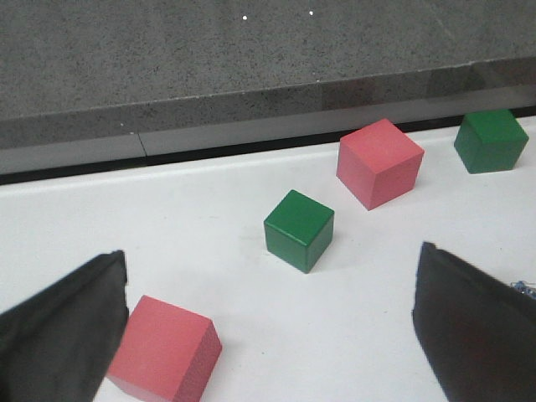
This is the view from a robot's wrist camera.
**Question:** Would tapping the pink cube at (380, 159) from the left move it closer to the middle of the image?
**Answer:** no

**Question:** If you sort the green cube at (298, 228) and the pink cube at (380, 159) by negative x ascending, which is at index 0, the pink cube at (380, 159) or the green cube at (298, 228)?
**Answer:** the pink cube

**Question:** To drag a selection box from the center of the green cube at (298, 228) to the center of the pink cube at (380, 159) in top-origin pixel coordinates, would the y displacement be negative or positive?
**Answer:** negative

